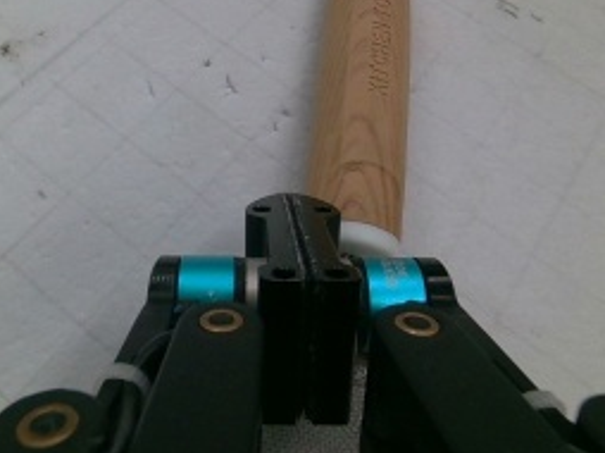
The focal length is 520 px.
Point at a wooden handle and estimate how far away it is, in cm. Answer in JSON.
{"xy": [358, 139], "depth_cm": 10.6}
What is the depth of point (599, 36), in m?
0.153
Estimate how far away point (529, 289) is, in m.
0.115
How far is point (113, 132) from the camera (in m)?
0.122
